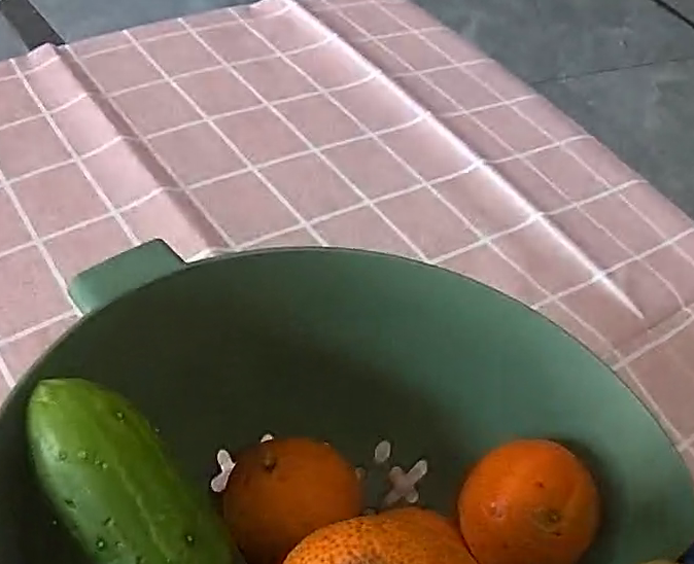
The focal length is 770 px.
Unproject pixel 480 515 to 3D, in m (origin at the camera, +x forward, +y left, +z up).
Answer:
(0.212, -0.039, -0.067)

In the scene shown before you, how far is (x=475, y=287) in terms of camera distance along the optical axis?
0.23 metres

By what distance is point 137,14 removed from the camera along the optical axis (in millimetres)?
1304

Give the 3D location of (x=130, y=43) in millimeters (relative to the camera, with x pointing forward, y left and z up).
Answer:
(448, 133, 151)

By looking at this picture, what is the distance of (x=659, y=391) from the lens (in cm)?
33.1

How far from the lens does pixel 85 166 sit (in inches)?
14.29

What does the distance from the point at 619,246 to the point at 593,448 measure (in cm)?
20.4

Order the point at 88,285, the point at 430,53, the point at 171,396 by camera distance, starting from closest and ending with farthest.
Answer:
1. the point at 88,285
2. the point at 171,396
3. the point at 430,53

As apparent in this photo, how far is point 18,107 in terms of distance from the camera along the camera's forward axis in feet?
1.27

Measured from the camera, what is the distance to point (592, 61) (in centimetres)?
152.5

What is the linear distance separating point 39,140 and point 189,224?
0.10m

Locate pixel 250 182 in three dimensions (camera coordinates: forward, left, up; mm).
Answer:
(375, 47, 50)

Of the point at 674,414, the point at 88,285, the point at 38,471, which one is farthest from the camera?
the point at 674,414

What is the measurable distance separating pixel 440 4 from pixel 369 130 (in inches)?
49.05

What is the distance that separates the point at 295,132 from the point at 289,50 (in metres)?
0.09

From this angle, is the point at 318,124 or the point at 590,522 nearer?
the point at 590,522

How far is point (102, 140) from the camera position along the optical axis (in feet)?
1.23

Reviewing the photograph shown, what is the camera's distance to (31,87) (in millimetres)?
402

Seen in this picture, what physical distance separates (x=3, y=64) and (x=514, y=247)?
31.1 centimetres

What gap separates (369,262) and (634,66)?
154.4 centimetres

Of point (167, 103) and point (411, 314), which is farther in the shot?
point (167, 103)

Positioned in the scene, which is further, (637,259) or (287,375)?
(637,259)

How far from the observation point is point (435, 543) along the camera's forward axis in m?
0.14
